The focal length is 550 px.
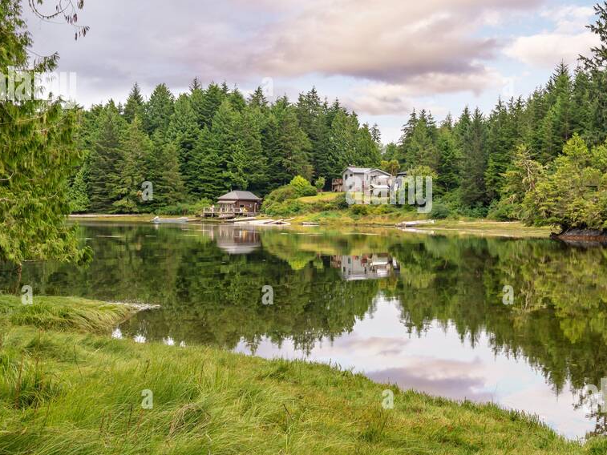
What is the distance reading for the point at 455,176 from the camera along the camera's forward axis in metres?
72.6

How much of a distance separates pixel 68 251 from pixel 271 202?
70584 mm

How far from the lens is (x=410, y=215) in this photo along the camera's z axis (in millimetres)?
66787

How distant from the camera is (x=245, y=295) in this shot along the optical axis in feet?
61.4

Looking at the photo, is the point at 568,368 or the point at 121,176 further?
the point at 121,176

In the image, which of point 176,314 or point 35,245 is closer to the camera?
point 35,245

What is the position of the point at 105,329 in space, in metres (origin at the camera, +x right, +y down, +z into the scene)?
(-4.42, 2.33, 13.36)

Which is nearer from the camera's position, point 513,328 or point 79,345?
point 79,345

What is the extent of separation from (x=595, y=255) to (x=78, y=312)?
2692 centimetres

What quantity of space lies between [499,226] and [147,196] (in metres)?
46.3

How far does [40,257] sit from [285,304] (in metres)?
9.49

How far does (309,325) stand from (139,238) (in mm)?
31032

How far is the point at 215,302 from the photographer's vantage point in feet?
57.8

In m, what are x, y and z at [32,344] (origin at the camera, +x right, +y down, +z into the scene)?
(-3.35, 1.48, 7.53)

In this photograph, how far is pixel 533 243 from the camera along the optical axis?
38.3m

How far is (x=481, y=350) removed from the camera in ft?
38.2

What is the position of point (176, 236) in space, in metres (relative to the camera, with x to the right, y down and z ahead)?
(-9.91, 0.74, 45.91)

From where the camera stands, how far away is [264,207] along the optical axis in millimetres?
78869

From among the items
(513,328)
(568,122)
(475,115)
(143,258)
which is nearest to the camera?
(513,328)

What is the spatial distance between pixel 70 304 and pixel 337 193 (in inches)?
2493

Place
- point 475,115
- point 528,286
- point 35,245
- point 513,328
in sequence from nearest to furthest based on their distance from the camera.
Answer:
point 35,245
point 513,328
point 528,286
point 475,115

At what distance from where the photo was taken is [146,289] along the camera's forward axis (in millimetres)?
20083

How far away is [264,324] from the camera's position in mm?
14561
